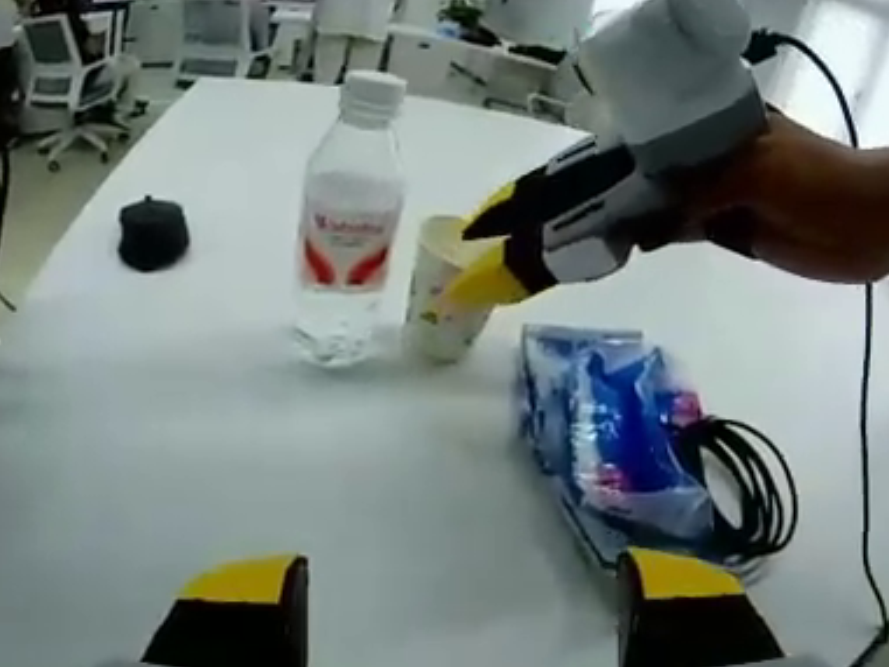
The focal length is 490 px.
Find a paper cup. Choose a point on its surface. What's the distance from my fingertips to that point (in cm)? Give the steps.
Where the fingertips would meet: at (452, 532), depth ~ 12.4 cm
Paper cup: at (442, 332), depth ~ 32.2 cm
Forward = object depth - fingertip depth = 32.2 - 12.4 = 19.8 cm
Right of the fingertips ~ -1.1 cm
Down from the fingertips ~ -5.7 cm
Straight-line distance = sqrt(forward**2 + right**2 + down**2) = sqrt(19.8**2 + (-1.1)**2 + (-5.7)**2) = 20.6 cm
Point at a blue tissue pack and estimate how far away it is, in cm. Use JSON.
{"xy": [603, 402], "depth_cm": 31.3}
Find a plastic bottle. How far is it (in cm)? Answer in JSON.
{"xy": [355, 180], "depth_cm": 23.4}
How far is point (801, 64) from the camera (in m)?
2.14
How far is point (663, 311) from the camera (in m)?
0.49
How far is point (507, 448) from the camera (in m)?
0.29
